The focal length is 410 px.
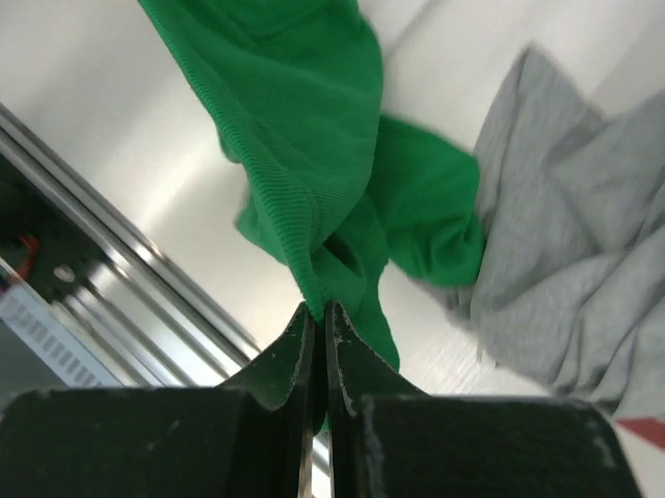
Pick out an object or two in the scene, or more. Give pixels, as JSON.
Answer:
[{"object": "green fabric", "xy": [301, 134]}]

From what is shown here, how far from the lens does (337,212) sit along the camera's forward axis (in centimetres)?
18.8

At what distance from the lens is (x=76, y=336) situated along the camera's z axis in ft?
1.256

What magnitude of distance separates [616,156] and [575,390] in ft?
0.561

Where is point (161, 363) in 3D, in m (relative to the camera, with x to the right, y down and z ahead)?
(-0.158, 0.103, 0.374)

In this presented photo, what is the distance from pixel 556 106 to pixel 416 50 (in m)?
0.127

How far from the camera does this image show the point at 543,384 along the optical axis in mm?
298

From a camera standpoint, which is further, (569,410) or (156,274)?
(156,274)

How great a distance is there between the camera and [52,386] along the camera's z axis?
0.386 meters

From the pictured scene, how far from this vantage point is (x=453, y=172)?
1.040 feet

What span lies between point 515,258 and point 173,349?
30.6 cm

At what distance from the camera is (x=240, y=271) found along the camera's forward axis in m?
0.371

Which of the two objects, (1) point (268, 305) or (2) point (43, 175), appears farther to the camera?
(2) point (43, 175)

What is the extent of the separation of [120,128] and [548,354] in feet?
1.385

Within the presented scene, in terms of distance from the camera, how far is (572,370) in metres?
0.285

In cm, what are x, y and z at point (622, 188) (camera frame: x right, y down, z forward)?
(20.4, -4.5, 28.2)

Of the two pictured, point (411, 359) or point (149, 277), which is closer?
point (411, 359)

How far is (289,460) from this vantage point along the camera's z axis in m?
0.057
